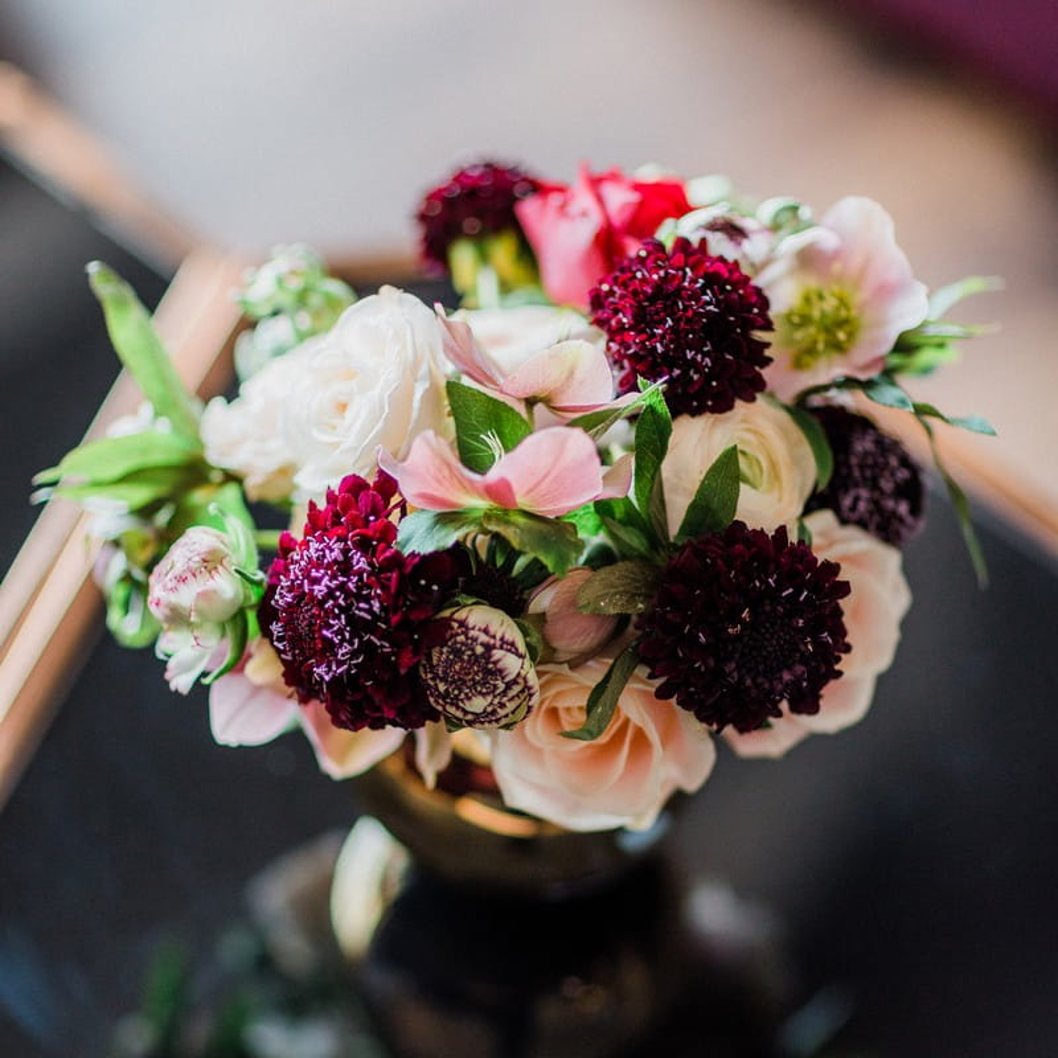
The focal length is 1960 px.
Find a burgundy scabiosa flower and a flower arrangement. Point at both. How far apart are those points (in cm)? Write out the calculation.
Burgundy scabiosa flower: at (356, 610), depth ≈ 47.0 cm
Flower arrangement: at (540, 487), depth ≈ 47.2 cm
Offset across the image ≈ 5.3 cm
Depth offset = 47.2 − 47.0 = 0.2 cm
Total distance = √(offset across the image² + depth offset²) = √(5.3² + 0.2²) = 5.3 cm
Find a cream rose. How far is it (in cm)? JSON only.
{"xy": [861, 627], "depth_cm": 54.5}
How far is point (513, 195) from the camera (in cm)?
60.1
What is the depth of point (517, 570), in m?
0.503
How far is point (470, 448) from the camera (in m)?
0.492
